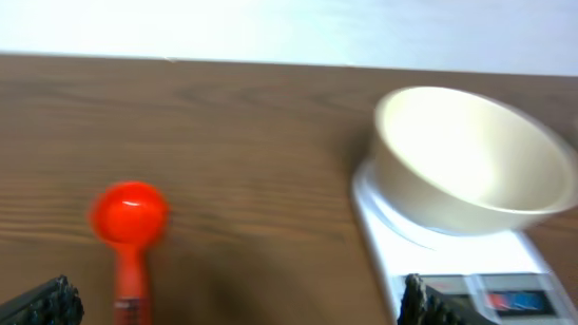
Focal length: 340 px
Tell me which is closer to the gripper: the red plastic scoop at x=129, y=215 or the scale at x=487, y=269. It's the red plastic scoop.
